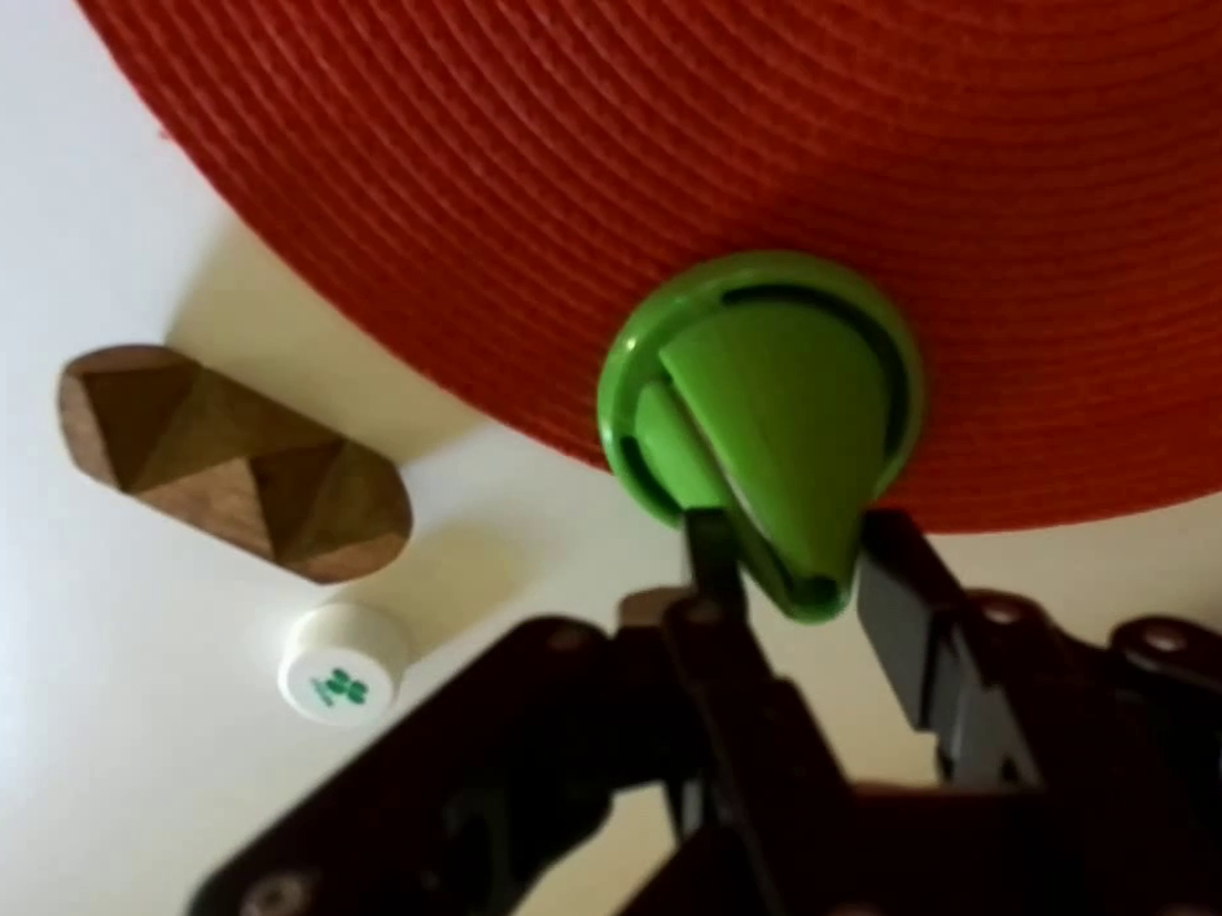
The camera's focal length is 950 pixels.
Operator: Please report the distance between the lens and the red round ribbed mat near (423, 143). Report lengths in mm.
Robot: 185 millimeters
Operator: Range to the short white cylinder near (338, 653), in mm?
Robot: 236 millimeters
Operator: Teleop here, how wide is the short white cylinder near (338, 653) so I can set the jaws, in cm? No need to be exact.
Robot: 3 centimeters
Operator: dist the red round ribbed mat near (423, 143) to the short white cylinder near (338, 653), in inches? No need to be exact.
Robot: 5 inches
